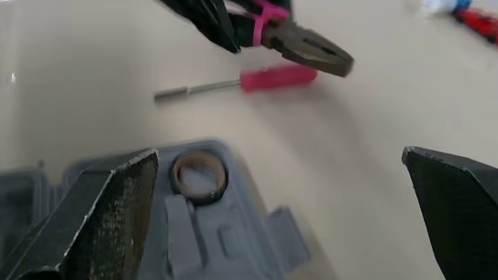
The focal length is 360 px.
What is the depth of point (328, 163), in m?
0.30
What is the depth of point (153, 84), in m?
0.34
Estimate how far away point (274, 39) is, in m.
0.22
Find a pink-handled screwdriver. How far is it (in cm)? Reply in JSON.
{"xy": [258, 83], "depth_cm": 34.5}
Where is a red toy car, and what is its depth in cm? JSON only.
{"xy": [492, 28], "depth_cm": 49.9}
